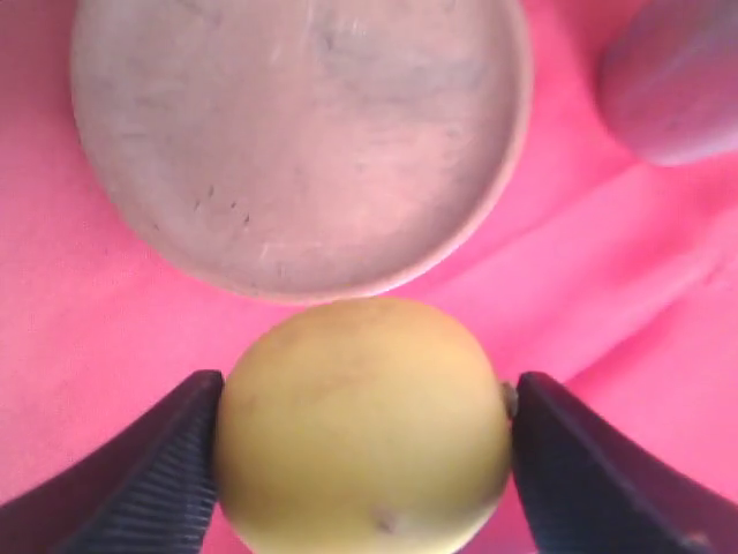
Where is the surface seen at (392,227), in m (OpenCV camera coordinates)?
(0.009, -0.010, 0.200)

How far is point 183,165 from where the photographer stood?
193 millimetres

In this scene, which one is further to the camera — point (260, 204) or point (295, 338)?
point (260, 204)

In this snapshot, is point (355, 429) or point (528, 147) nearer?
point (355, 429)

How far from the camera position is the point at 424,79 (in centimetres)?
20.4

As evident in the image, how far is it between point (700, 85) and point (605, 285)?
0.252 feet

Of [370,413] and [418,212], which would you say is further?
[418,212]

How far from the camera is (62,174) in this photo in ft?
0.630

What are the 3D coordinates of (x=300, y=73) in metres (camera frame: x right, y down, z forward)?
(-0.023, -0.064, 0.200)

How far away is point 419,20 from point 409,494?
0.168 m

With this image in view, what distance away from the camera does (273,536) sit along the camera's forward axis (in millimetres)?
90

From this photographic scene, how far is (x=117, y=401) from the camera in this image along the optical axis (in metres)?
0.191

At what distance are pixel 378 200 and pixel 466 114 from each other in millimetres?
44

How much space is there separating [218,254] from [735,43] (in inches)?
6.31

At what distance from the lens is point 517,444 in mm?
109

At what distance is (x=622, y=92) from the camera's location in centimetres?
20.1

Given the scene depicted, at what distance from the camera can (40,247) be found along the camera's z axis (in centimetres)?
19.1
